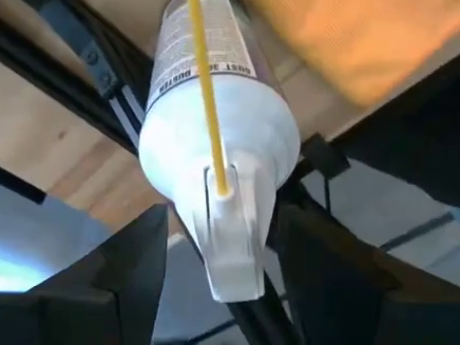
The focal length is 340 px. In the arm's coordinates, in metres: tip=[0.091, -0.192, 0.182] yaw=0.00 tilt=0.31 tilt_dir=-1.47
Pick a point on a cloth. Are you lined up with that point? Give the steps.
Cloth: at (364, 18)
Where the gripper would land: (220, 207)
Error right in the image ≈ 0.125 m
Error up in the image ≈ 0.010 m
Image right, in the arm's axes = (cos(yaw), sin(yaw)) = (cos(0.00), sin(0.00)) = (1.000, 0.000)
Image up, in the arm's axes = (-sin(yaw), cos(yaw)) = (0.000, 1.000)
Move = error right × image right + error up × image up = 0.125 × (1.000, 0.000) + 0.010 × (0.000, 1.000) = (0.125, 0.010) m
Target = tip + move = (0.091, -0.192) + (0.125, 0.010) = (0.216, -0.182) m
Distance to move = √(0.125² + 0.010²) = 0.125 m
Lined up (within 0.02 m)? 0.125 ≥ 0.02, so no
